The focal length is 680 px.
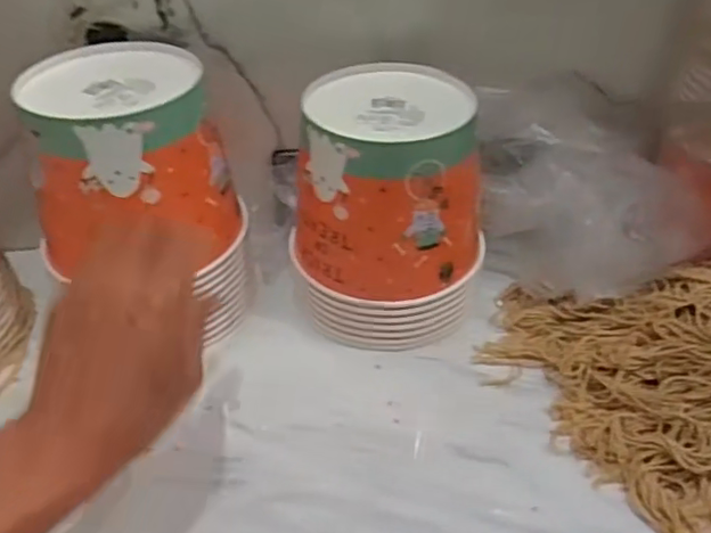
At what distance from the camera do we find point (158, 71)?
497 millimetres

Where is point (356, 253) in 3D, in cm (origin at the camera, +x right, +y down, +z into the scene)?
(0.0, -1.0, 50.8)

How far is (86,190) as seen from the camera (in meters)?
0.461

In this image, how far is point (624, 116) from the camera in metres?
0.608

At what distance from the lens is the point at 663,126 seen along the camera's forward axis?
57.3 cm

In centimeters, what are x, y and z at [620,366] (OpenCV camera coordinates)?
(19.4, 7.3, 50.0)

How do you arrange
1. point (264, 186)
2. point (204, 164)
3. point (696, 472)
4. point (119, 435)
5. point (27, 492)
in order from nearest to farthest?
point (27, 492) → point (119, 435) → point (696, 472) → point (204, 164) → point (264, 186)

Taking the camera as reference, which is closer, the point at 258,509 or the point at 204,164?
the point at 258,509

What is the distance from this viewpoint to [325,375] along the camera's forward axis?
535 mm

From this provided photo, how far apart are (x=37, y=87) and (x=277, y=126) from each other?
0.207m

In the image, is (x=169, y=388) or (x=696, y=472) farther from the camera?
(x=696, y=472)

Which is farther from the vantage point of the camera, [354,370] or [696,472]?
[354,370]

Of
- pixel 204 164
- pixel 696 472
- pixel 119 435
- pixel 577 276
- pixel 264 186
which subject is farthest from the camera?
pixel 264 186

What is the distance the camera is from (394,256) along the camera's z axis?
0.503m

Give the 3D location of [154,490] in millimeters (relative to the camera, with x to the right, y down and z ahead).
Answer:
(-135, 151, 460)

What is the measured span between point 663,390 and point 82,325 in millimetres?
382

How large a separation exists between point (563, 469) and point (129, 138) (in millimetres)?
365

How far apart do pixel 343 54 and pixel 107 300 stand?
0.386 meters

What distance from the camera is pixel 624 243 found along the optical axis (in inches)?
23.57

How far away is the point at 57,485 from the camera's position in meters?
0.314

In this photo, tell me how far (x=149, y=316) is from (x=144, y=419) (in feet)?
0.172

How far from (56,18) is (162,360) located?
1.073ft

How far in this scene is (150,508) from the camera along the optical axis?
452 millimetres
